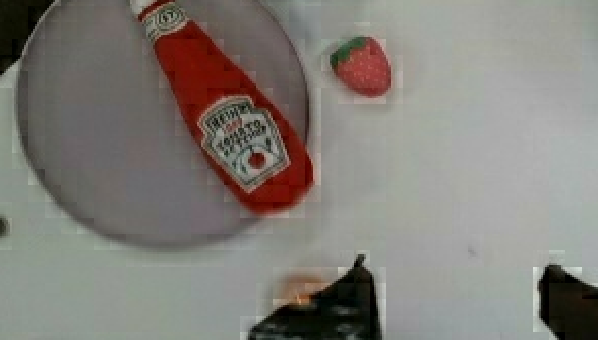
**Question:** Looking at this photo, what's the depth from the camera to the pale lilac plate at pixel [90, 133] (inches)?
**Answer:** Close to 21.5in.

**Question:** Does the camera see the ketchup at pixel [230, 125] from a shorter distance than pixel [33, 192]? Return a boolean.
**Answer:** true

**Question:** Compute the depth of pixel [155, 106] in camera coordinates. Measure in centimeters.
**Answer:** It's 54.7cm away.

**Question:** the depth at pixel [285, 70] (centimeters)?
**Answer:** About 54.2cm from the camera.

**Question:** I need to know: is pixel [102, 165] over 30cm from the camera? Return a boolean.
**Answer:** true

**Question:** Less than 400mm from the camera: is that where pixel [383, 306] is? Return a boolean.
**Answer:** false

